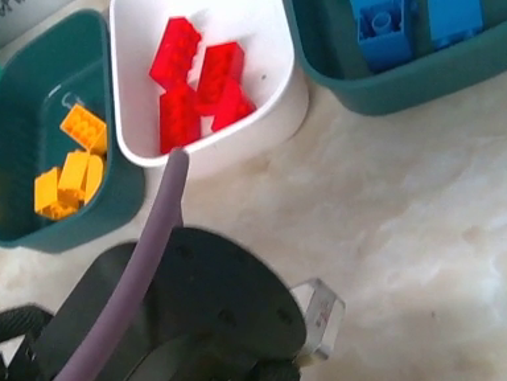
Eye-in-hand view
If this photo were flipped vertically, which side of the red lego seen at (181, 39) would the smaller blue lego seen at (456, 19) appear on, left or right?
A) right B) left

A

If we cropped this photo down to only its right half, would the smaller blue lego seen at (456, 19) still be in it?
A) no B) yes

B

